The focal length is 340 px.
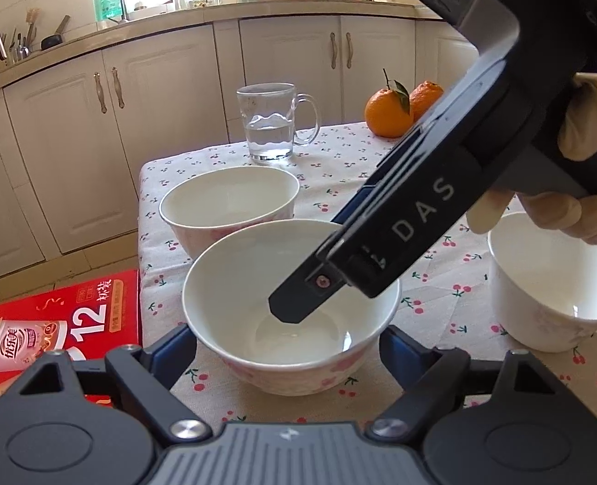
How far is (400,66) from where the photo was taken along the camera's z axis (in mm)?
1276

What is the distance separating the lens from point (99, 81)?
2.875ft

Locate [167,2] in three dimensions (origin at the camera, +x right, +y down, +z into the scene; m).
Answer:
(-0.583, -1.084, 1.184)

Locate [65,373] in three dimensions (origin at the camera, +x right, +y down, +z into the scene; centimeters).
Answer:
(-6.3, 3.5, 7.2)

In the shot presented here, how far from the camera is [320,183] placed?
1.284 ft

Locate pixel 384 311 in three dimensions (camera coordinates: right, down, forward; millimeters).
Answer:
(38, 31, 147)

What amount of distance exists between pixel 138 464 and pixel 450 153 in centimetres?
9.3

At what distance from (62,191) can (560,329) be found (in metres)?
1.321

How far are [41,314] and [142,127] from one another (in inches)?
36.45

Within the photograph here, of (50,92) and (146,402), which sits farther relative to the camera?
(50,92)

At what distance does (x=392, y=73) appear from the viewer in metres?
1.281

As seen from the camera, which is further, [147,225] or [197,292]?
[147,225]

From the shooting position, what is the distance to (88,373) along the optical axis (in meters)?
0.082

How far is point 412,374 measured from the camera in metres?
0.109

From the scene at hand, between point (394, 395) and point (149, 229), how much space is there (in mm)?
279

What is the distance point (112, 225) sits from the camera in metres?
1.150

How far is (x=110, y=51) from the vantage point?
2.760 ft

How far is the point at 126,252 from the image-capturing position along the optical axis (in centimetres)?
121.8

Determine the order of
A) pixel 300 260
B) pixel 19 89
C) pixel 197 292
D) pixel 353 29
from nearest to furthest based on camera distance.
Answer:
1. pixel 197 292
2. pixel 300 260
3. pixel 19 89
4. pixel 353 29

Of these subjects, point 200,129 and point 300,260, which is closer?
point 300,260

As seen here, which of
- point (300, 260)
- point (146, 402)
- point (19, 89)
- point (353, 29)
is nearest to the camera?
point (146, 402)

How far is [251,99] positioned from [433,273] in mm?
299

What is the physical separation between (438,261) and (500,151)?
20.7cm
